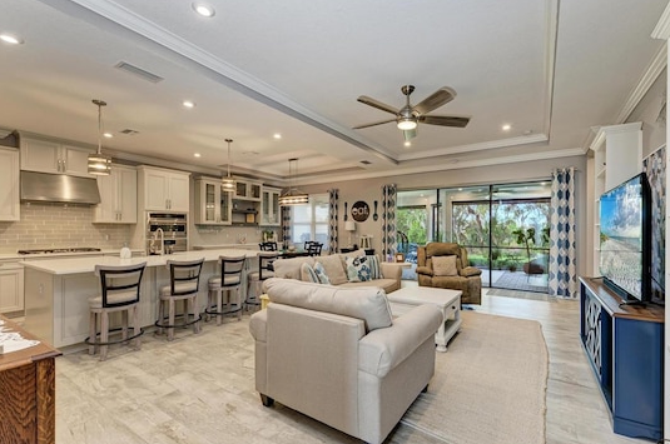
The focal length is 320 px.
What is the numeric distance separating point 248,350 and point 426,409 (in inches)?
79.2

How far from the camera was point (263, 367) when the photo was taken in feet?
7.75

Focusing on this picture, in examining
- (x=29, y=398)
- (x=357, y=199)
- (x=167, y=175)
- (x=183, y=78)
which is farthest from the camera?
(x=357, y=199)

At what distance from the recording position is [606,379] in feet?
7.30

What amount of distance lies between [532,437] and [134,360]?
351 centimetres

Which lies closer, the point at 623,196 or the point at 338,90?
the point at 623,196

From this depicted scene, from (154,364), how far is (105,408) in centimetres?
74

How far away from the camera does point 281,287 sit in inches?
90.1

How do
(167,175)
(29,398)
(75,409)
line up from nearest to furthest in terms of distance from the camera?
(29,398), (75,409), (167,175)

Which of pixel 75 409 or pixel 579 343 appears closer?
pixel 75 409

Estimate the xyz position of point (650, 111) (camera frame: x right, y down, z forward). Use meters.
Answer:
(3.13, -1.09, 2.96)

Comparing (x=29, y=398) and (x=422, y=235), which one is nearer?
(x=29, y=398)

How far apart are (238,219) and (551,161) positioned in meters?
7.20

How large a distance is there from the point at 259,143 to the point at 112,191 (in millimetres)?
2899

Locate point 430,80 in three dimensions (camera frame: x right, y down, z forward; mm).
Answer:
(997, -1462, 3261)

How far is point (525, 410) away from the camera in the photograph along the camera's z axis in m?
2.19

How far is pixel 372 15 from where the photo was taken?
2.33m

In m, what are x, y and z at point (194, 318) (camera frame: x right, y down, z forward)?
(-1.77, 1.23, 4.16)

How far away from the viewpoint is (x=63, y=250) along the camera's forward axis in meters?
5.59

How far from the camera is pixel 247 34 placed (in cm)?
261

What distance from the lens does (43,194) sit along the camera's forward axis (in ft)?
17.3

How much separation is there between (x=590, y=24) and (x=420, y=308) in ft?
8.01

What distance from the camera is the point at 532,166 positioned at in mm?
5936
